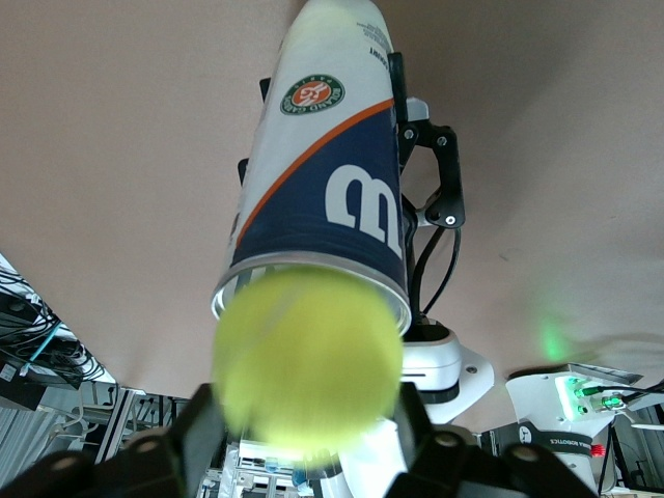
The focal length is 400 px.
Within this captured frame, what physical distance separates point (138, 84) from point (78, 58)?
1.80 inches

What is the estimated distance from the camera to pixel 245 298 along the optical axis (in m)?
0.121

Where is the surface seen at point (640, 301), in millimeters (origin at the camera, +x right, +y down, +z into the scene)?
(435, 72, 565)

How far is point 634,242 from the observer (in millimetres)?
454

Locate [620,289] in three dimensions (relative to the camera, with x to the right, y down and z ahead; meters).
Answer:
(0.390, 0.054, 0.542)

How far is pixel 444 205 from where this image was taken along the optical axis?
0.814 feet

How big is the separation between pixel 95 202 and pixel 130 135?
0.138 m

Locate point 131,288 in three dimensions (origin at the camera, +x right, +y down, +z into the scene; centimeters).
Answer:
(-33.2, 6.3, 65.3)

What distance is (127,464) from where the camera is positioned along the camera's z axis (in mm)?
104

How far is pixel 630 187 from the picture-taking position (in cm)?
38.5

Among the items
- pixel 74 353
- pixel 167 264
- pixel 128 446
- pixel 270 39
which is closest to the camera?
pixel 128 446

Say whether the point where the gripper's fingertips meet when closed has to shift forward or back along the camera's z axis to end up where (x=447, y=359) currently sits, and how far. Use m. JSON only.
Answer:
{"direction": "forward", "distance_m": 0.098}

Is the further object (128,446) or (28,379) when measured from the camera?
(28,379)

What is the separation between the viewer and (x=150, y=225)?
1.644 feet

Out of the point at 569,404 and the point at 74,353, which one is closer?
the point at 569,404

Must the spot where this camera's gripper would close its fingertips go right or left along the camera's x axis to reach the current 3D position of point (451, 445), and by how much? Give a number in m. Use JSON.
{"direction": "right", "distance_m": 0.043}

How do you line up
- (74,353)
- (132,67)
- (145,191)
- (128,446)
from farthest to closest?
(74,353), (145,191), (132,67), (128,446)

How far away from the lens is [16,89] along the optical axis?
34.7 centimetres

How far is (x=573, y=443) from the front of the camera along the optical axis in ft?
2.738

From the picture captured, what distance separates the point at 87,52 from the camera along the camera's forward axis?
0.312 meters

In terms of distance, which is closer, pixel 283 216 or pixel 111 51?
pixel 283 216

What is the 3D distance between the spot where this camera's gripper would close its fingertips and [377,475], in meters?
0.182

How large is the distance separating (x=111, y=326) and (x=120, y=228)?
39.3 cm

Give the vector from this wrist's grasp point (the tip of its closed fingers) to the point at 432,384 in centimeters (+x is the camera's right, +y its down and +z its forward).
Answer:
(7.5, 2.9, 10.2)

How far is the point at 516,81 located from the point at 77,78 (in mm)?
355

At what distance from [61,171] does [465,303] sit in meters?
0.551

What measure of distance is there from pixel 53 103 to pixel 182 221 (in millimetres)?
176
